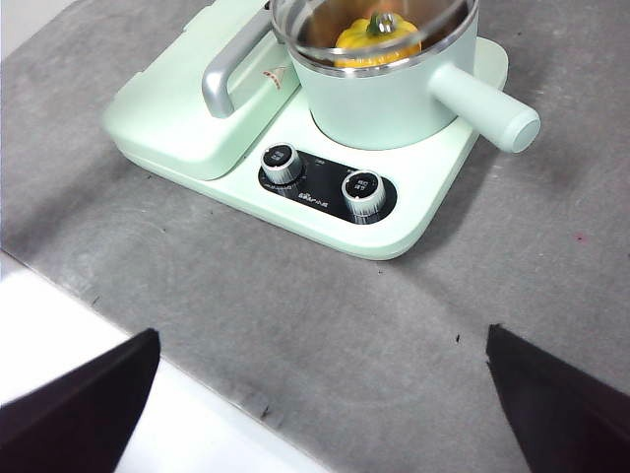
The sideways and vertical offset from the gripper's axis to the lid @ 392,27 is 5.9 cm to the right and 10.0 cm up.
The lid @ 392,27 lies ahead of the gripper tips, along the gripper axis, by 31.5 cm.
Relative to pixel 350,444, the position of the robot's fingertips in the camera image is higher.
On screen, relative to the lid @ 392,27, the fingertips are lower.
